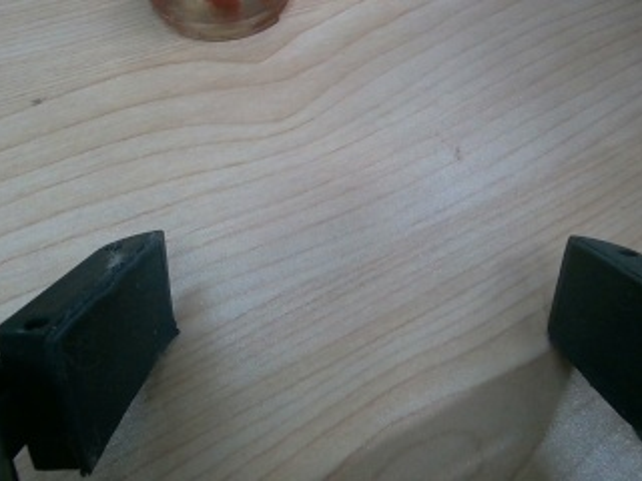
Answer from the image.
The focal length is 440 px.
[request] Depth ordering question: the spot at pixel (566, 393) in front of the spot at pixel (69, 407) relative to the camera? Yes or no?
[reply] no
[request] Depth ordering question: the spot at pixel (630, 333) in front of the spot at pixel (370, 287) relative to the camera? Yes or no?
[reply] yes
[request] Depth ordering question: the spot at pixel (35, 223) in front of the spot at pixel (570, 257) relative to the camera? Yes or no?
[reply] no
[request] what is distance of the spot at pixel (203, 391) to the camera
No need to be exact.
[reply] That's 0.09 m.
